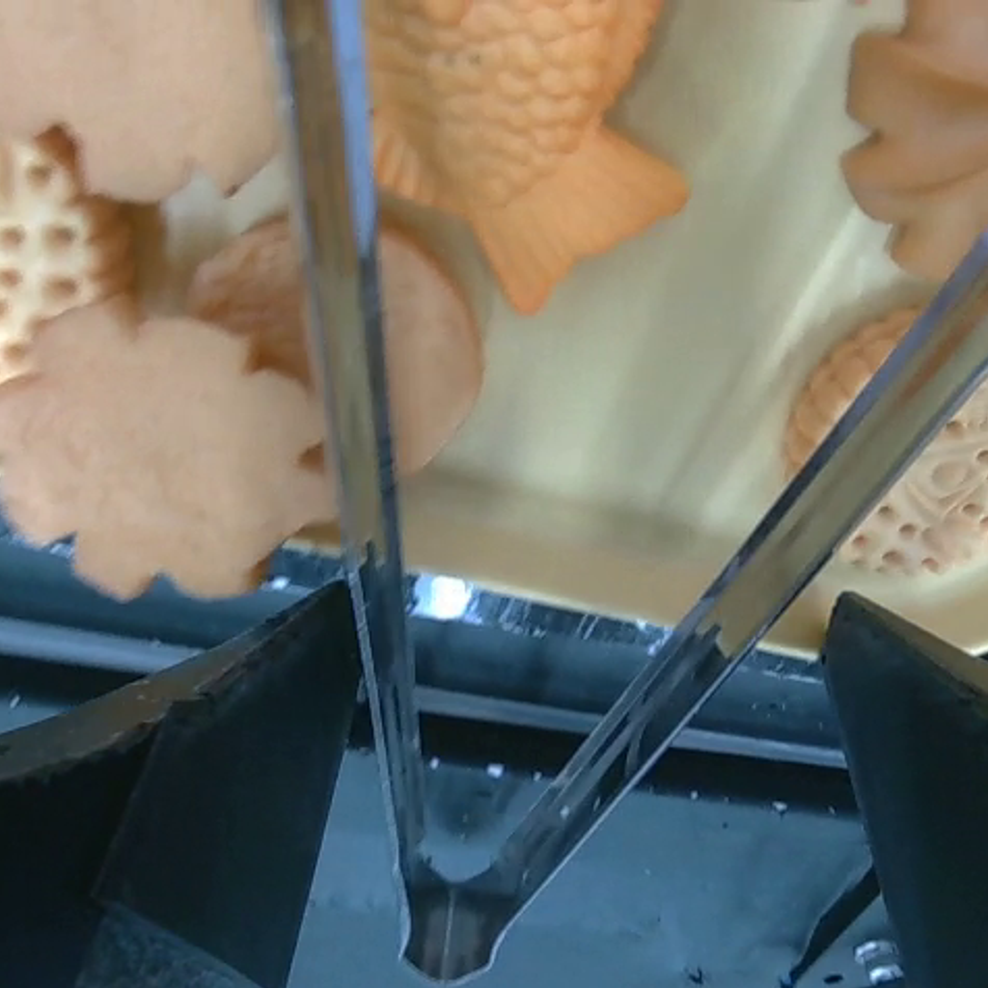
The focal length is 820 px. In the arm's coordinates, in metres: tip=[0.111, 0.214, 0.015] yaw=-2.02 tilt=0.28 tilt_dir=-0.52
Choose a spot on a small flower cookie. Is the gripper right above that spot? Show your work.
Small flower cookie: at (148, 447)
Going straight down, the gripper lands at: (587, 592)
Gap right in the picture ≈ -0.057 m
Gap up in the picture ≈ 0.047 m
Picture right, in the arm's axes = (cos(yaw), sin(yaw)) = (cos(-2.02), sin(-2.02)) = (-0.434, -0.901)
Picture up, in the arm's axes = (-sin(yaw), cos(yaw)) = (0.901, -0.434)
Move = gap right × picture right + gap up × picture up = -0.057 × (-0.434, -0.901) + 0.047 × (0.901, -0.434) = (0.067, 0.031) m
Goal = tip + move = (0.111, 0.214) + (0.067, 0.031) = (0.178, 0.245) m
Distance to move = √(0.067² + 0.031²) = 0.074 m
Lined up (within 0.02 m)? 0.074 ≥ 0.02, so no
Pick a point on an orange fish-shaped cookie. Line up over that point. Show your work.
Orange fish-shaped cookie: at (495, 92)
Going straight down, the gripper lands at: (587, 592)
Gap right in the picture ≈ -0.010 m
Gap up in the picture ≈ 0.087 m
Picture right, in the arm's axes = (cos(yaw), sin(yaw)) = (cos(-2.02), sin(-2.02)) = (-0.434, -0.901)
Picture up, in the arm's axes = (-sin(yaw), cos(yaw)) = (0.901, -0.434)
Move = gap right × picture right + gap up × picture up = -0.010 × (-0.434, -0.901) + 0.087 × (0.901, -0.434) = (0.083, -0.029) m
Goal = tip + move = (0.111, 0.214) + (0.083, -0.029) = (0.194, 0.185) m
Distance to move = √(0.083² + (-0.029)²) = 0.088 m
Lined up to begin with (within 0.02 m)? 0.088 ≥ 0.02, so no
